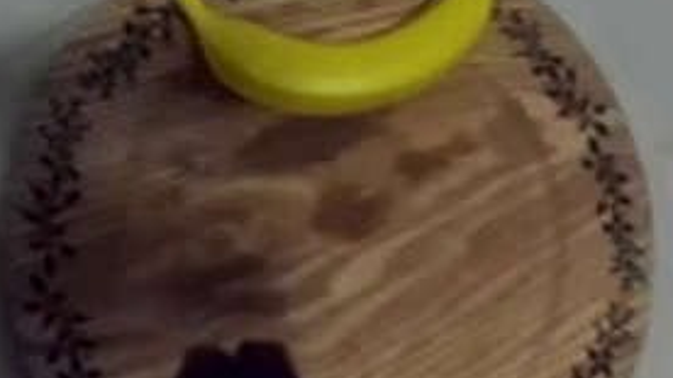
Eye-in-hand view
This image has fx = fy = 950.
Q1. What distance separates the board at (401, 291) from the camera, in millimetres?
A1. approx. 436 millimetres

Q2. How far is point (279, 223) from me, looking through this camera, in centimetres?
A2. approx. 43 centimetres

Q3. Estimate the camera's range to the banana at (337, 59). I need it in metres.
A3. approx. 0.41 metres

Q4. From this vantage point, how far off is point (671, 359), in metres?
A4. approx. 0.47 metres

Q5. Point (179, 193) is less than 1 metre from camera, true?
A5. yes

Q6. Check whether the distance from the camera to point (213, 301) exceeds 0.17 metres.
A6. yes

